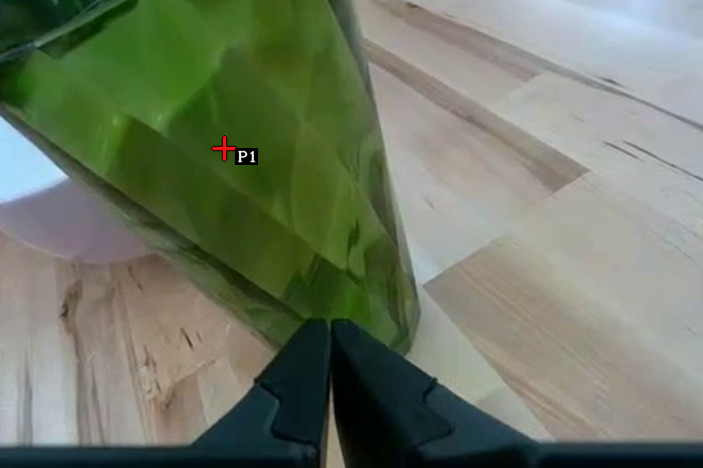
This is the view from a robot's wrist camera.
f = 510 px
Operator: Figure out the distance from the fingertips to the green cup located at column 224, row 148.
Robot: 4.8 cm.
